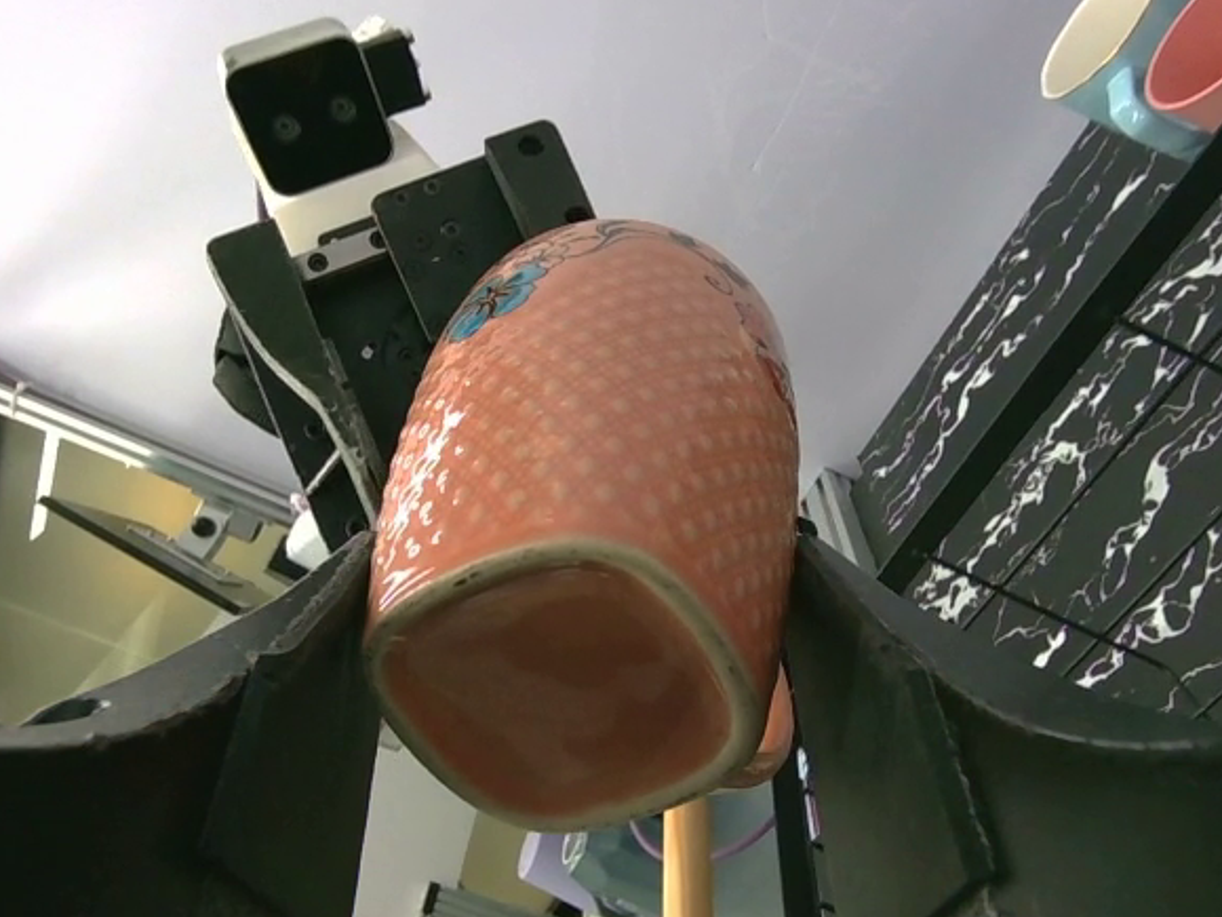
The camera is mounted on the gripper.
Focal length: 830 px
With the terracotta cup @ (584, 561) as the reference, the mug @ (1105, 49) lies to the right in the picture.
toward the terracotta cup, the camera-relative depth direction for the mug: closer
The vertical direction in the picture that takes the terracotta cup to the mug is up.
